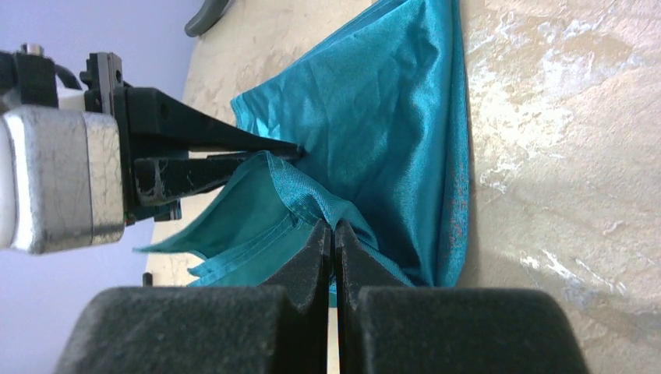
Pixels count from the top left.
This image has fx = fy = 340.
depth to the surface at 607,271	0.106 m
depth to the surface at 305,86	0.249 m
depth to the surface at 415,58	0.182 m
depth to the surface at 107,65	0.153 m
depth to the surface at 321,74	0.235 m
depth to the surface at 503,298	0.033 m
